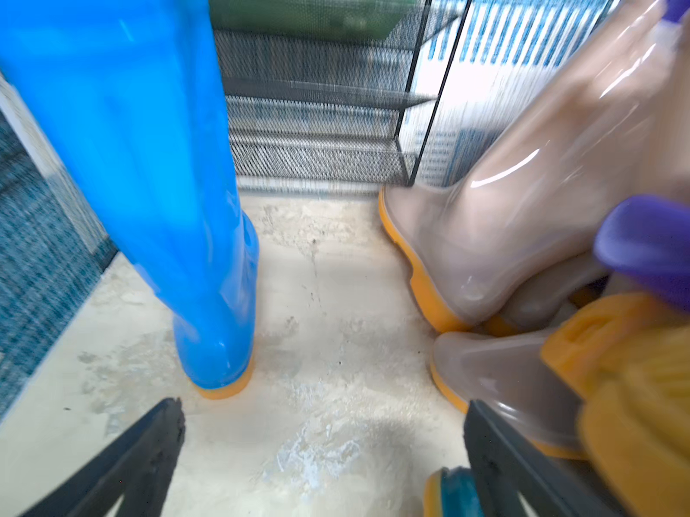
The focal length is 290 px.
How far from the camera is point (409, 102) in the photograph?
40.4cm

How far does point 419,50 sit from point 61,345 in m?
0.516

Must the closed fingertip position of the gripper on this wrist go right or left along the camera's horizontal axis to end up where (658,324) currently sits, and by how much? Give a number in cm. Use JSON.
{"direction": "right", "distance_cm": 15.6}

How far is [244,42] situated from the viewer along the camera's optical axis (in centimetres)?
35.4

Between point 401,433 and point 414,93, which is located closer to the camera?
point 401,433

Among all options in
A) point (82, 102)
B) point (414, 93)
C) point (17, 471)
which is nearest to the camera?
point (82, 102)

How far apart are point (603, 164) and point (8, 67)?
313mm

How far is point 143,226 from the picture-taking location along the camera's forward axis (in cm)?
11.1

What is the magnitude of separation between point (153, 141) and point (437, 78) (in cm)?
42.3

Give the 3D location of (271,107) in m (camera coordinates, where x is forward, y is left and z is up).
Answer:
(0.402, 0.107, 0.203)

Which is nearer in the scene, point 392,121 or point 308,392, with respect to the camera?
point 308,392

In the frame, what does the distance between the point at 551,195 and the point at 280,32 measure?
0.341 metres

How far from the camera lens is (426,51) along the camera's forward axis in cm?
38.9

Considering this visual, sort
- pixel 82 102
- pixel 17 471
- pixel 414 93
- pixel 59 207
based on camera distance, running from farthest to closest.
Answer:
1. pixel 414 93
2. pixel 59 207
3. pixel 17 471
4. pixel 82 102

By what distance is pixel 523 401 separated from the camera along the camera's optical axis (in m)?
0.234

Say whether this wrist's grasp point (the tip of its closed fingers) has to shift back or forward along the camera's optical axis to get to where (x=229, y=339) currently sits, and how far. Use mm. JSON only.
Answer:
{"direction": "forward", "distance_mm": 111}

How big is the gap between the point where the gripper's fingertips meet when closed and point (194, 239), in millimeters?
92

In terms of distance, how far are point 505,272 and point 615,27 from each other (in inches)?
7.19

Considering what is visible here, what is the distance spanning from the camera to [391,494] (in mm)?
225

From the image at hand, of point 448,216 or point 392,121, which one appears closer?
point 448,216

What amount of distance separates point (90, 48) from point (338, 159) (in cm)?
38.9

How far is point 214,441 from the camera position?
23.2 cm

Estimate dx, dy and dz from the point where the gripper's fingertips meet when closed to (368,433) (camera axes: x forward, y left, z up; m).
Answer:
(0.155, -0.025, -0.091)

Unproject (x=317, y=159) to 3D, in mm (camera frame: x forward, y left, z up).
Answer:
(446, 45, 145)

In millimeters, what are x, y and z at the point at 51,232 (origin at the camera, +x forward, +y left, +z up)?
(306, 337, 28)

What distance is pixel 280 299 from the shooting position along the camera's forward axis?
33.6 centimetres

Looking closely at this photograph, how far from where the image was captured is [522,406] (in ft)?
0.766
